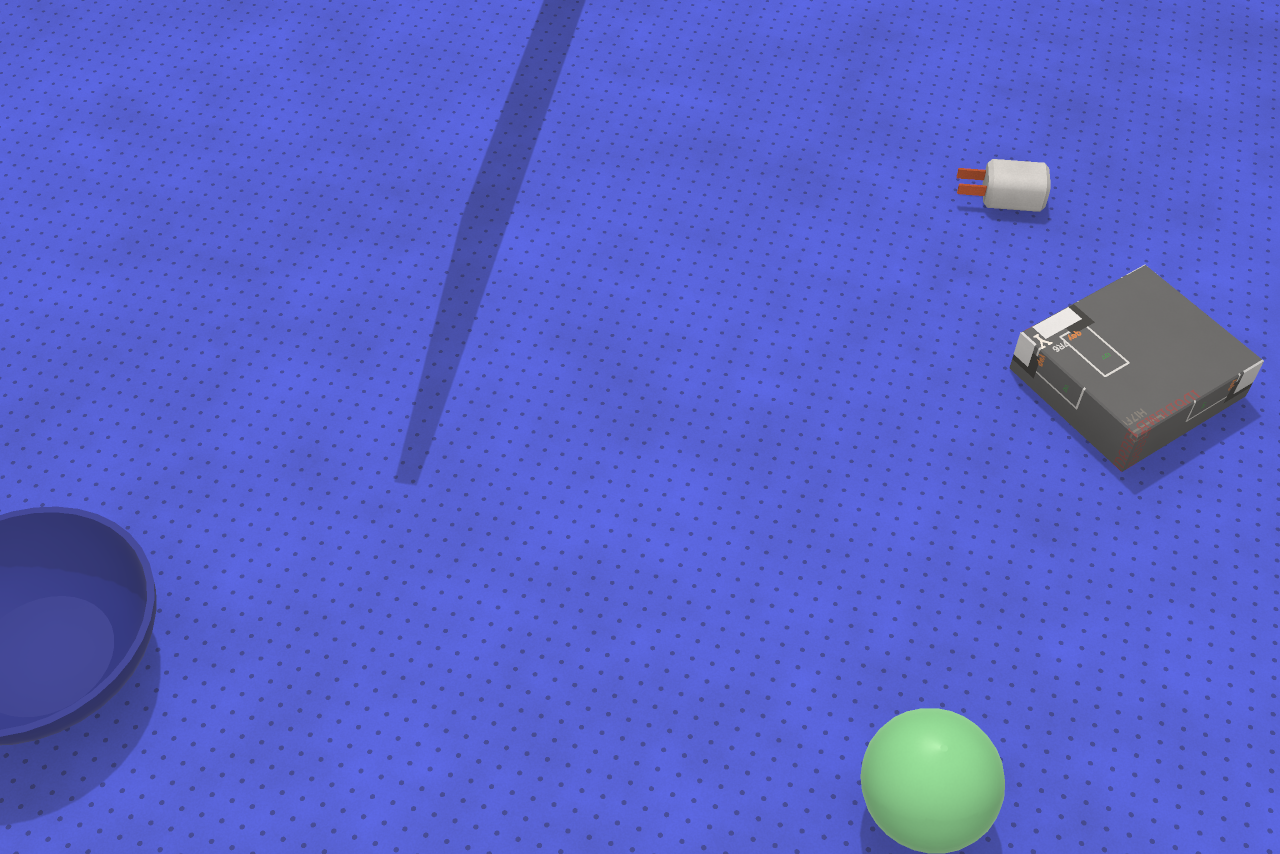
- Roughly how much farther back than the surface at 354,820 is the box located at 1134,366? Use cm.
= 11.1
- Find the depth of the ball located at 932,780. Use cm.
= 51.8
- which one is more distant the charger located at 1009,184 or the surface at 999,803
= charger located at 1009,184
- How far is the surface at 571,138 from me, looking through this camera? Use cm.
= 81.6
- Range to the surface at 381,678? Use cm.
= 60.1
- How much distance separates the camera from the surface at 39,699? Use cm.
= 59.0
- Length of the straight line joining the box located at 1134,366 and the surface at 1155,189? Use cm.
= 16.4
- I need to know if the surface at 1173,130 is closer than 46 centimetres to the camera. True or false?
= False.
